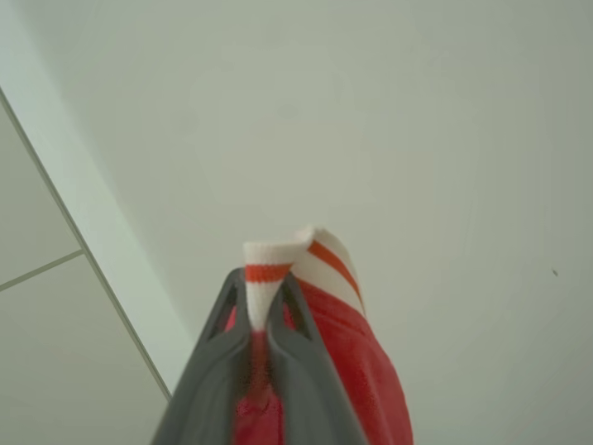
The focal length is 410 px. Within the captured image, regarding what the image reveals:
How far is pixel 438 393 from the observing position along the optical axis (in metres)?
0.57

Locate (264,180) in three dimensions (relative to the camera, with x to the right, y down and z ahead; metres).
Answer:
(-0.047, -0.060, 0.591)

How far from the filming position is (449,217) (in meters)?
0.48

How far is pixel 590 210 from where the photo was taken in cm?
38.7

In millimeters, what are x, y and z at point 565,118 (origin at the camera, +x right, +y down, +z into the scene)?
(241, -93, 381)

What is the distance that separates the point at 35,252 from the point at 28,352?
0.628ft

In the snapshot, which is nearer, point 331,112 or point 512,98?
point 512,98

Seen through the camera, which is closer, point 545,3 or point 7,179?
point 545,3

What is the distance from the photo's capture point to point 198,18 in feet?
1.85

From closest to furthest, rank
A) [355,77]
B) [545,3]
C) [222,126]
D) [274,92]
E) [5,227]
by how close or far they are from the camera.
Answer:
[545,3] < [355,77] < [274,92] < [222,126] < [5,227]

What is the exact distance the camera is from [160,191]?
71.7 cm

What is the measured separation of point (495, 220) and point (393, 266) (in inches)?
5.73

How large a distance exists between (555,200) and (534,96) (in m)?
0.10

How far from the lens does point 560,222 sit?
40.8 cm

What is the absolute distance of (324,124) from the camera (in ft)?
1.69

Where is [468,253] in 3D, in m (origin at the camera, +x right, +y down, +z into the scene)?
(0.203, 0.037, 0.484)

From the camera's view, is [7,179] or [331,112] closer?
[331,112]

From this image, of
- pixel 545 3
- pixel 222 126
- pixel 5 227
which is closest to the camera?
pixel 545 3

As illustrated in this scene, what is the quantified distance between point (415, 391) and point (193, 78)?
1.883ft

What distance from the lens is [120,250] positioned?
79.7cm

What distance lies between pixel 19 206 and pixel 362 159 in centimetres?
64.4

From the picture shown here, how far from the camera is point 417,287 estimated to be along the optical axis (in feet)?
1.78

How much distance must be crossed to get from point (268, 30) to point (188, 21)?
0.450 ft
